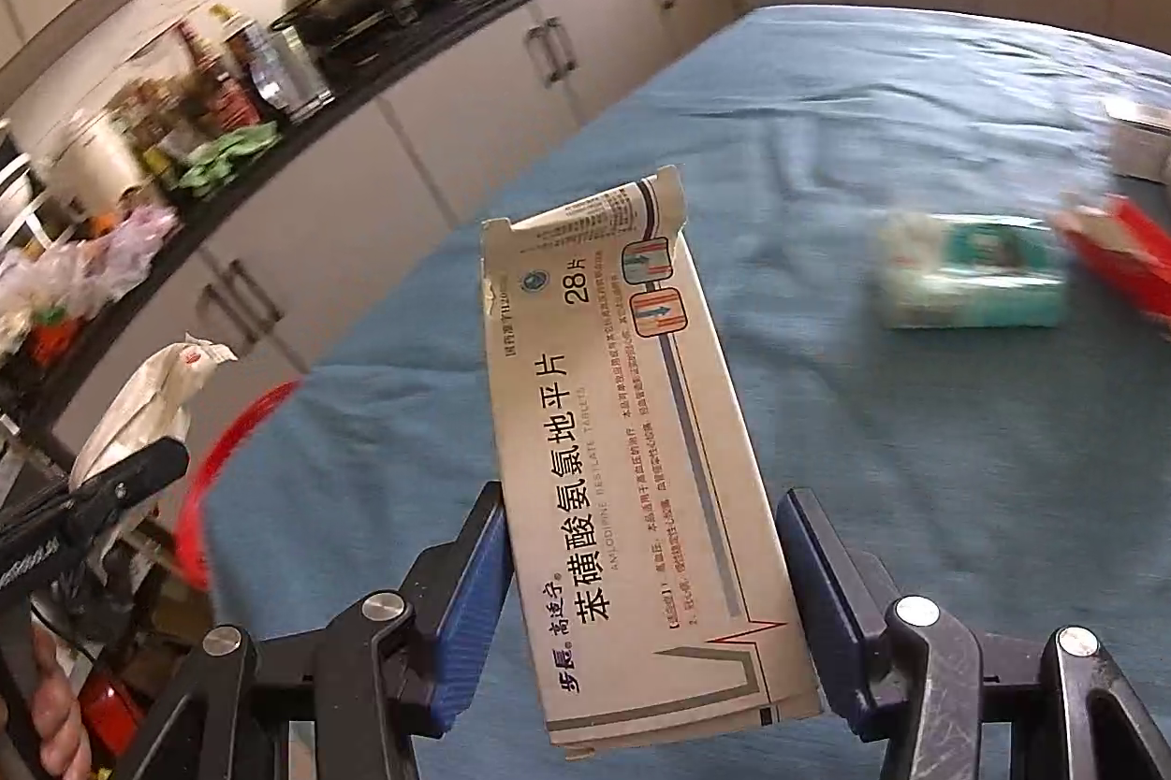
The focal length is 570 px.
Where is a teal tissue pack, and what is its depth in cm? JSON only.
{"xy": [974, 271], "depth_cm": 20.3}
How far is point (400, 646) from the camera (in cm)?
7.1
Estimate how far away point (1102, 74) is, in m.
0.305
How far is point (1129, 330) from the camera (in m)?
0.176
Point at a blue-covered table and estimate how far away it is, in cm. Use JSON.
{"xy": [1031, 495], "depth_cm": 15.3}
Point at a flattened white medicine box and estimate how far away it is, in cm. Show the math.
Location: (636, 451)
Edges: (505, 500), (749, 438)
Size in the image = √((749 − 505)² + (500 − 438)²) = 252 px
True size ≈ 4.9 cm
Depth = focal length × true size ÷ size in the image = 570 × 4.9 ÷ 252 = 11.1 cm
